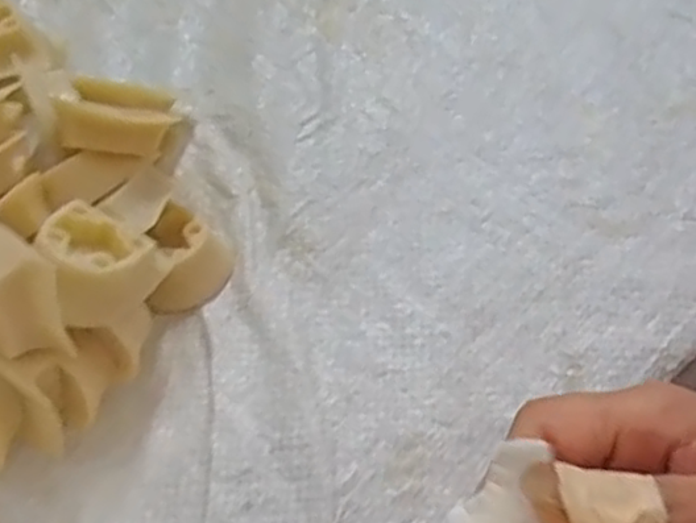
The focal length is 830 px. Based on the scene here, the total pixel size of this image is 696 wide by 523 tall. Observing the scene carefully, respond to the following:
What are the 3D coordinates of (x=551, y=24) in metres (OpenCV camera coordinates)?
(0.096, -0.112, 0.397)

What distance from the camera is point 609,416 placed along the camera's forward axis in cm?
20.0

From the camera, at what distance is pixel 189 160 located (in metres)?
0.357

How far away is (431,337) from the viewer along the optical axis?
305 millimetres

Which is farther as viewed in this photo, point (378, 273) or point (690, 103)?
point (690, 103)

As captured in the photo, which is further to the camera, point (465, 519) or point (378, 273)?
point (378, 273)

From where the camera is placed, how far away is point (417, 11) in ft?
1.325

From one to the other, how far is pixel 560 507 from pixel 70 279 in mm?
156

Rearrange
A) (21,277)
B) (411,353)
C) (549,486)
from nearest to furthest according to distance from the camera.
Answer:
(549,486), (21,277), (411,353)

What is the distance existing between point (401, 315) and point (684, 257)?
11.5 centimetres

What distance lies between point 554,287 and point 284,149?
0.410ft

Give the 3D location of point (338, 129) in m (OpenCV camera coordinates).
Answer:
(-0.004, -0.056, 0.359)

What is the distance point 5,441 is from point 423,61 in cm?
24.0

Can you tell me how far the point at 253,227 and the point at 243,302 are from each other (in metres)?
0.035

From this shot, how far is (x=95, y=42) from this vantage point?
1.303 ft

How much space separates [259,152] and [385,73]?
2.86 inches

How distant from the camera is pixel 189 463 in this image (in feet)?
0.917

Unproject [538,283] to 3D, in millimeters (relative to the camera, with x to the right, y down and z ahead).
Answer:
(73, 9, 318)

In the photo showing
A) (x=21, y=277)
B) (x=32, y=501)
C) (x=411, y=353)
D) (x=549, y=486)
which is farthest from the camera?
(x=411, y=353)

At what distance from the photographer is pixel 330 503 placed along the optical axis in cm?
27.0

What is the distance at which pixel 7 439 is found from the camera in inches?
9.99

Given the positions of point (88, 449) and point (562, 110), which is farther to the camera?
point (562, 110)

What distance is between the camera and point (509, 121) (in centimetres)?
36.4
